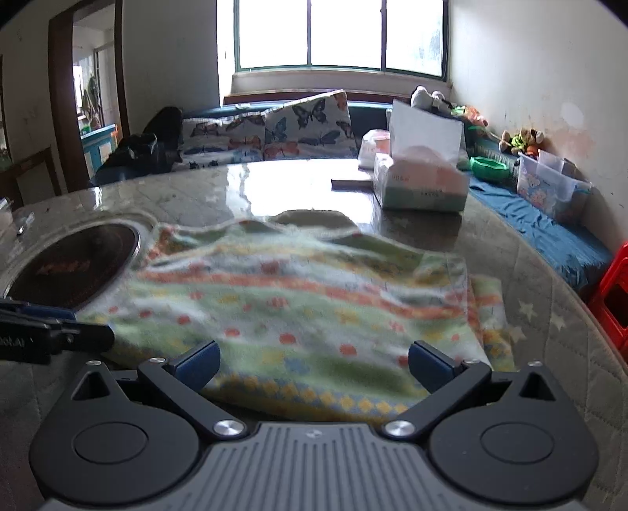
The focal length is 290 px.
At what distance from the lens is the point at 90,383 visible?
6.5cm

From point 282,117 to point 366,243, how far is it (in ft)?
5.715

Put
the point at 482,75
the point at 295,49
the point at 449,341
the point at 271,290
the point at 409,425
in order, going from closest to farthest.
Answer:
the point at 409,425, the point at 449,341, the point at 271,290, the point at 482,75, the point at 295,49

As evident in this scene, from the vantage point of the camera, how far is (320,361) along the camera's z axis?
16.0cm

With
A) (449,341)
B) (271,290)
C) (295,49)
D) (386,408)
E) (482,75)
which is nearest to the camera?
(386,408)

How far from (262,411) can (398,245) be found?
17.8cm

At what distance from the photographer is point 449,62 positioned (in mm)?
2162

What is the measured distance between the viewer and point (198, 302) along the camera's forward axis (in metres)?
0.195

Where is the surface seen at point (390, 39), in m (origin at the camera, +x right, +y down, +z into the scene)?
(0.753, -2.259, 2.096)

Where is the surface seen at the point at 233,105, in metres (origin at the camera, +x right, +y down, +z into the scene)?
(-0.578, -1.201, 1.813)

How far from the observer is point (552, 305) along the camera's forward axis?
215mm

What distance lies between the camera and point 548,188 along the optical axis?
110.4 cm

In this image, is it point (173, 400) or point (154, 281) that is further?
point (154, 281)

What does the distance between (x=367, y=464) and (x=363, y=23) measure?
10.289 ft

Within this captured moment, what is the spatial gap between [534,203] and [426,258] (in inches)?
59.84

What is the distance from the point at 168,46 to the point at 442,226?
7.495 feet

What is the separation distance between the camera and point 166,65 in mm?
1539

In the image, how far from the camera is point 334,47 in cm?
216.3

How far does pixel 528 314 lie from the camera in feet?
0.682

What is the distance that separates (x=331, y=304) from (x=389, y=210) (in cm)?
22.3

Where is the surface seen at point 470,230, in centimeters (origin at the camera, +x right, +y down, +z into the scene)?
(20.0, -5.3, 33.1)

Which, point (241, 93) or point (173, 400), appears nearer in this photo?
point (173, 400)

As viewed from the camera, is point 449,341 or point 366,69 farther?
point 366,69
